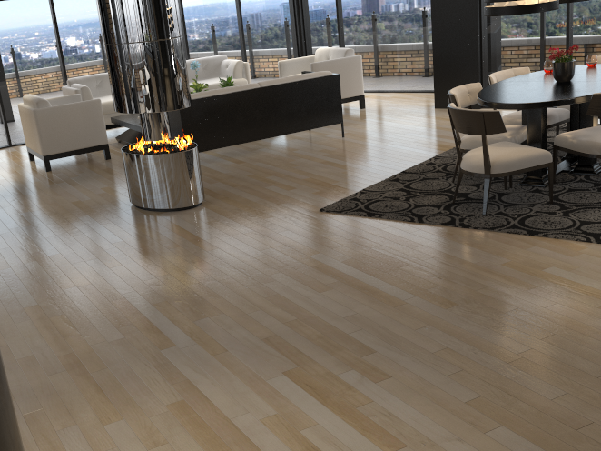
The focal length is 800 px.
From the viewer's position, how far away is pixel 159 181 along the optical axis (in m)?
7.09

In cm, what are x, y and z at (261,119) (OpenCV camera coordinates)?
(-44, -119, 908)

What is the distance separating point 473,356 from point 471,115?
2493 mm

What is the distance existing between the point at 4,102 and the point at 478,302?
893cm

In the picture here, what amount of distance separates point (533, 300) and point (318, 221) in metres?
2.26

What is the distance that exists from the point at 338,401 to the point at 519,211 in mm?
3004

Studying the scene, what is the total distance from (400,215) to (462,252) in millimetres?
969

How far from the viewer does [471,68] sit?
10.5m

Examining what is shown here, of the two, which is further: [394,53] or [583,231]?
[394,53]

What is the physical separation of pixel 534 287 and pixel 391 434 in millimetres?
1760

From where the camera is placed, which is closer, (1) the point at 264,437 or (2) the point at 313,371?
(1) the point at 264,437

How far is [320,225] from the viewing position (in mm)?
6338

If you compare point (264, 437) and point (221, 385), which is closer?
point (264, 437)

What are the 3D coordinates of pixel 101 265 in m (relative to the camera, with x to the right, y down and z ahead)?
(-1.49, 0.29, 5.90)

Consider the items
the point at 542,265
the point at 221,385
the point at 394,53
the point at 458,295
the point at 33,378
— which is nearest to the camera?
the point at 221,385

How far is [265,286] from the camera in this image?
5.15m

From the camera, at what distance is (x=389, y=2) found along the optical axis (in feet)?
40.7

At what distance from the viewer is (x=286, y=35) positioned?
13.5m

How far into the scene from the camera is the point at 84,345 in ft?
14.8

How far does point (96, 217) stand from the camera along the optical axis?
723 cm

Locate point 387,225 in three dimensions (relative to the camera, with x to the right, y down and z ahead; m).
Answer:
(0.66, 0.00, 6.17)

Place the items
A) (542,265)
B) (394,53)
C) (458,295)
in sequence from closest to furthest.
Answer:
(458,295) → (542,265) → (394,53)

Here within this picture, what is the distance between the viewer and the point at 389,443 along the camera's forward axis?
3.29 m
